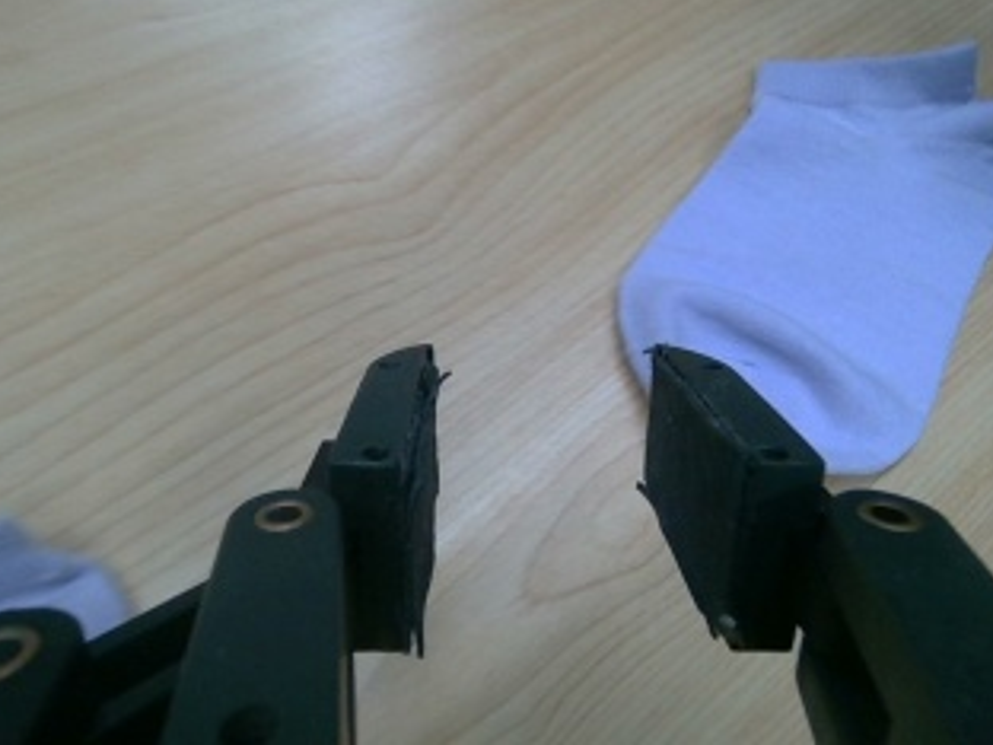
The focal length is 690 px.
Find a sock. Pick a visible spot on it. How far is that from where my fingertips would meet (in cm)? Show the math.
Where the fingertips would meet: at (530, 409), depth ≈ 11.4 cm
Sock: at (806, 272), depth ≈ 19.2 cm
Forward = object depth - fingertip depth = 19.2 - 11.4 = 7.8 cm
Right of the fingertips ≈ 8.4 cm
Down from the fingertips ≈ -3.3 cm
Straight-line distance = √(forward² + right² + down²) = √(7.8² + 8.4² + (-3.3)²) = 11.9 cm
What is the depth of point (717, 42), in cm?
24.9
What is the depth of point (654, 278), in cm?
18.8
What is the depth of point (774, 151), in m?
0.216
